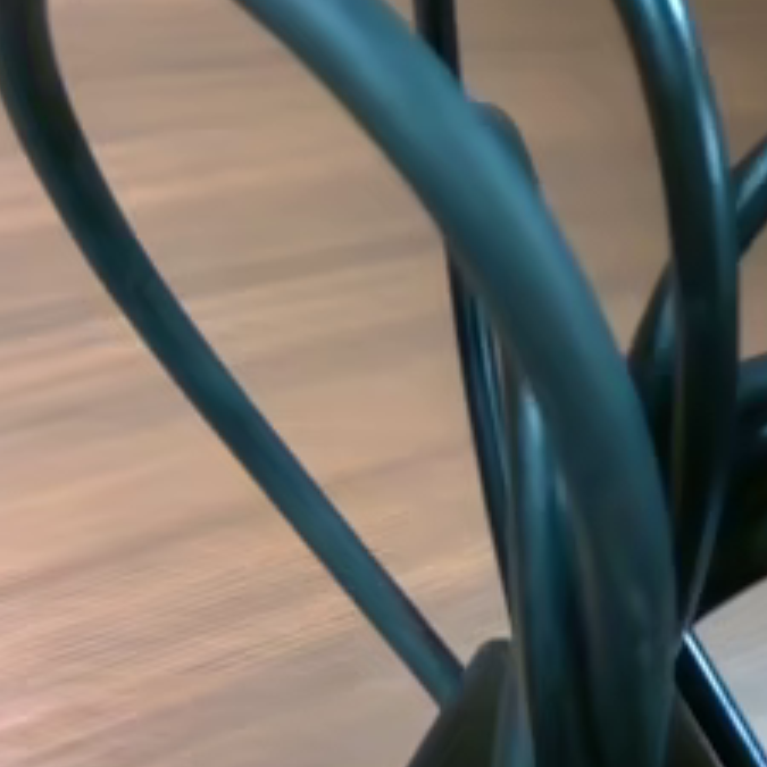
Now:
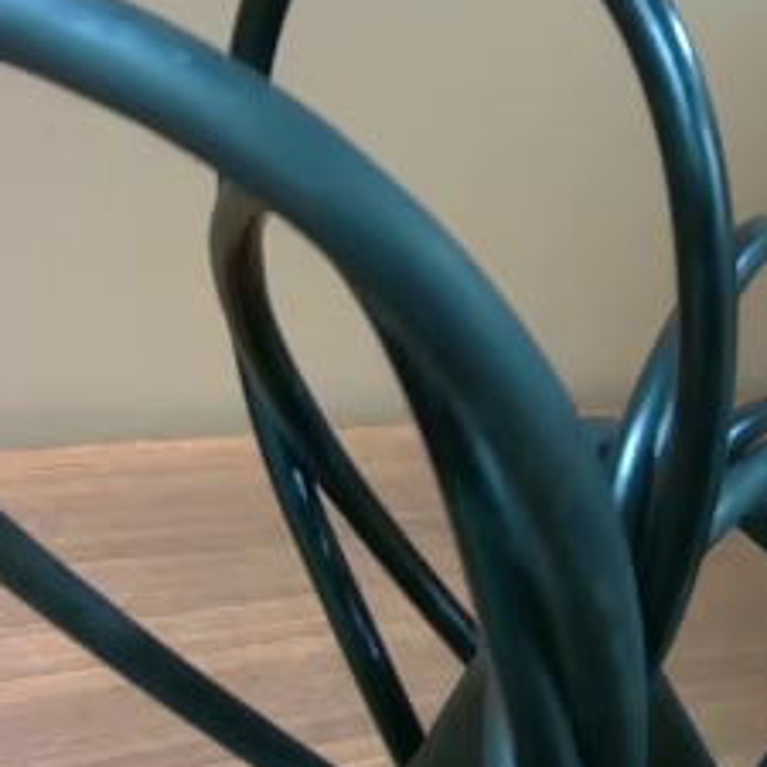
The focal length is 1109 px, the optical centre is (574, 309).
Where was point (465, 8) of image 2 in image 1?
out of view
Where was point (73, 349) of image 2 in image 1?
out of view
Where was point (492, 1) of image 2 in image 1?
out of view
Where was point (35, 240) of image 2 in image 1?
out of view
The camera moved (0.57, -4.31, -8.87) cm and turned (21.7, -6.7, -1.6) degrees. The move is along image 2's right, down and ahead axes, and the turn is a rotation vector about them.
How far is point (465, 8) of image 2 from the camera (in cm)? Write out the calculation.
Same point in image 1: out of view, so can't triangulate
Estimated depth ~ 61.4 cm
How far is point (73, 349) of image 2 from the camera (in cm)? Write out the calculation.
Same point in image 1: out of view, so can't triangulate
Estimated depth ~ 63.1 cm
